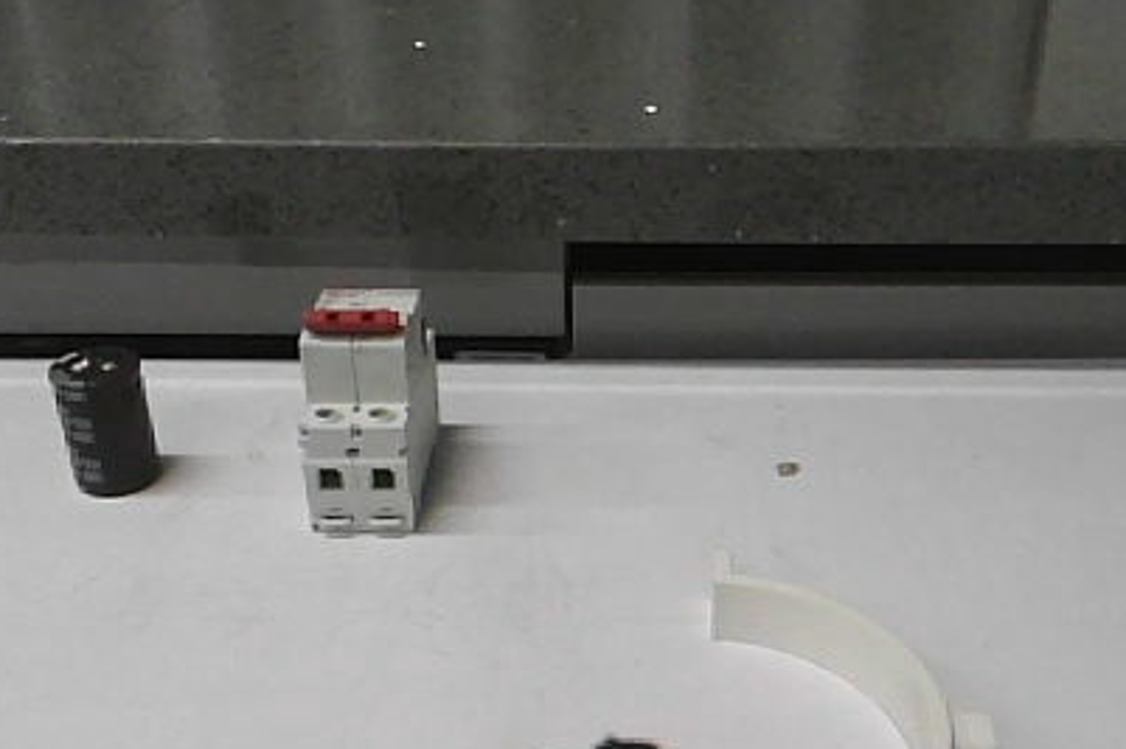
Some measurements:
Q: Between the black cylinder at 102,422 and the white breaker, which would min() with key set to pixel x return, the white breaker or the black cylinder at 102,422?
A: the black cylinder
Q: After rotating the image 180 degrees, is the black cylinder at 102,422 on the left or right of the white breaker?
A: right
